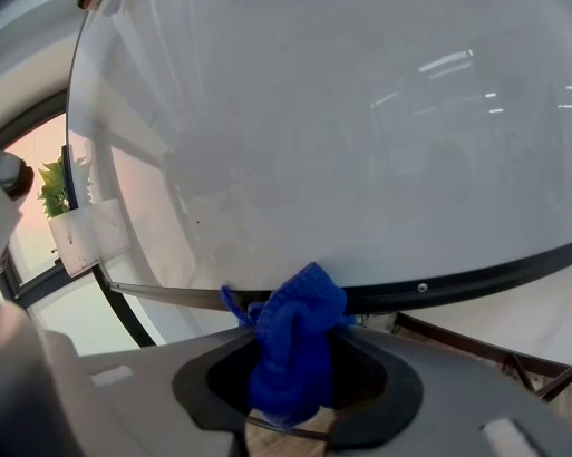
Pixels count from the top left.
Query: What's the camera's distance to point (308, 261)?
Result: 3.4 inches.
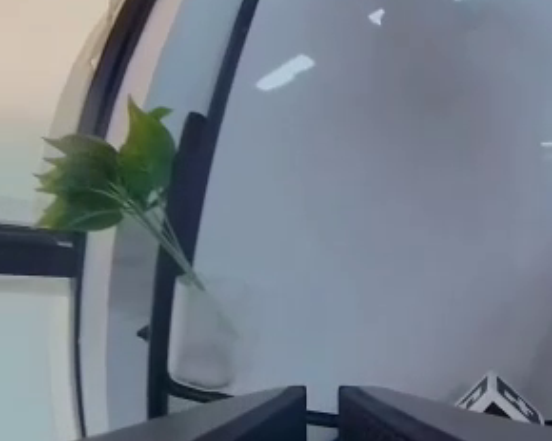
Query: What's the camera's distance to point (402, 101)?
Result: 11.5 inches.
